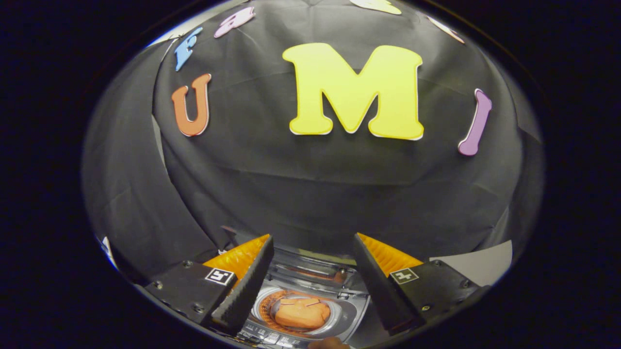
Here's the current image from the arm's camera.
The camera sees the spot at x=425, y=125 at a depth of 319 millimeters.
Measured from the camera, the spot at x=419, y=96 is 279 millimeters away.
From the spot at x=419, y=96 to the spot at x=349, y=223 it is 536 millimeters.
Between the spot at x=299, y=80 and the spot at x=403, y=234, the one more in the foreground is the spot at x=299, y=80.
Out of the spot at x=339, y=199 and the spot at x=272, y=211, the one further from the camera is the spot at x=272, y=211.
